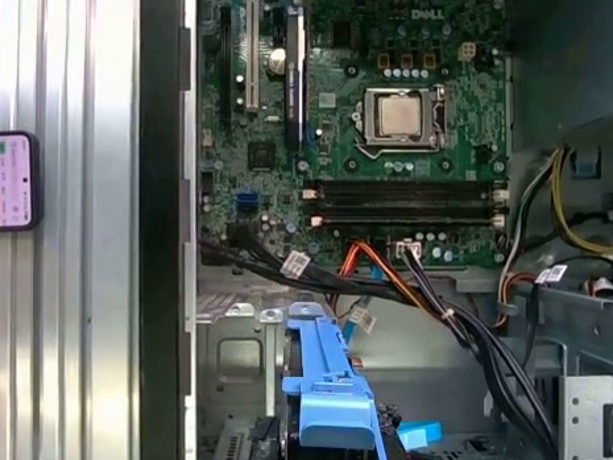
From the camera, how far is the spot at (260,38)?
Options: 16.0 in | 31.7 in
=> 16.0 in
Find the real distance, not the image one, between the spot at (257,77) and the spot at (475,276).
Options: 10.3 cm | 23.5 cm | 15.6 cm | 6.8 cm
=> 23.5 cm
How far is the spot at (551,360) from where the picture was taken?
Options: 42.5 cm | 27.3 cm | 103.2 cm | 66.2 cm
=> 42.5 cm
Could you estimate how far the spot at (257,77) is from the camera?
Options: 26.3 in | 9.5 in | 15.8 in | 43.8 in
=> 15.8 in
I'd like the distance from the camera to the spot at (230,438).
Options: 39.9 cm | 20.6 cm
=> 39.9 cm
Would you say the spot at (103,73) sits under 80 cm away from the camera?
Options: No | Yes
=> Yes
